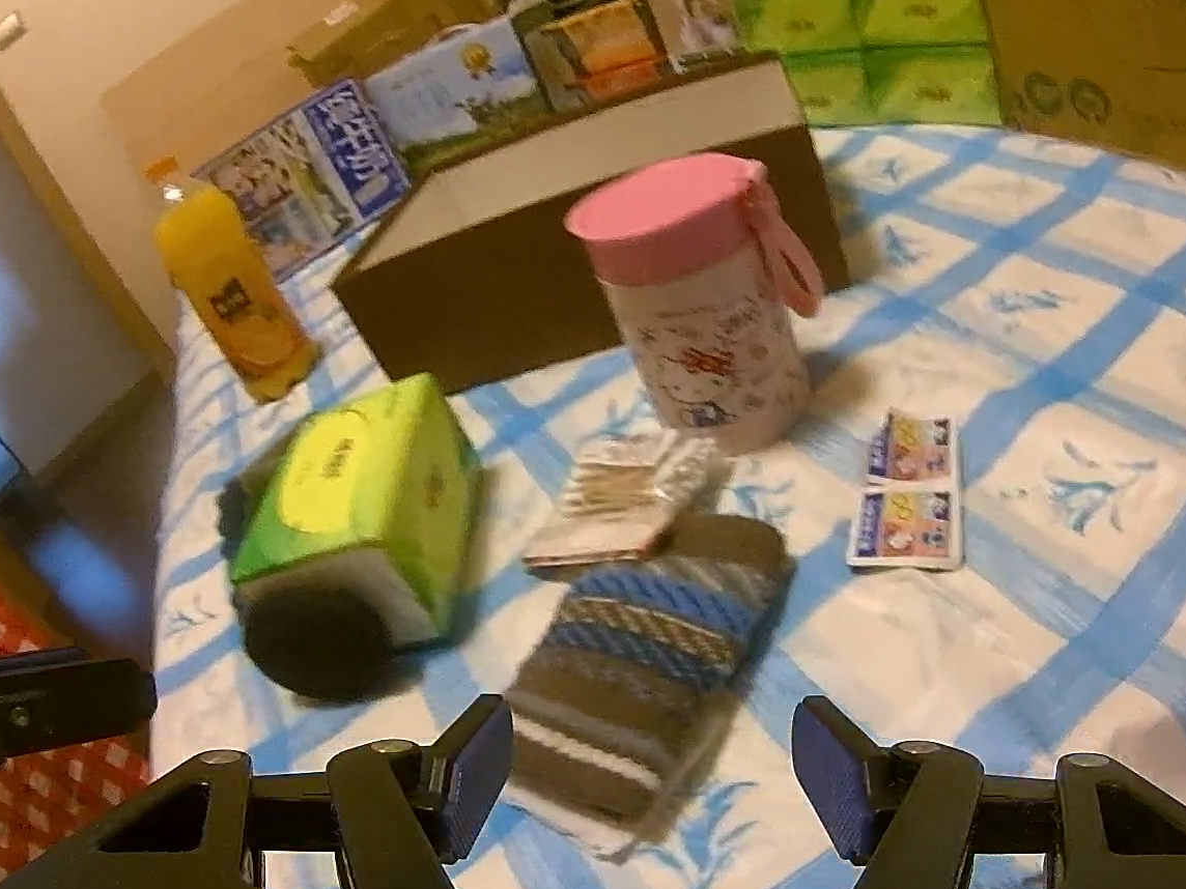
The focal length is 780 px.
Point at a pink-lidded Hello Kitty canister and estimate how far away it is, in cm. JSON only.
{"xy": [697, 256], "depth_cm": 33.1}
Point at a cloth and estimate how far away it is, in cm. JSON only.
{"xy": [616, 705], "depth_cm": 28.0}
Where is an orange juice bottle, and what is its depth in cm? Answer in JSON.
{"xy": [214, 260], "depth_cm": 61.7}
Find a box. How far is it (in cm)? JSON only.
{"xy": [317, 176], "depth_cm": 98.7}
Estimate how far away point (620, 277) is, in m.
0.346
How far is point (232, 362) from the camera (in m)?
0.682
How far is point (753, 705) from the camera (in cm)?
29.8
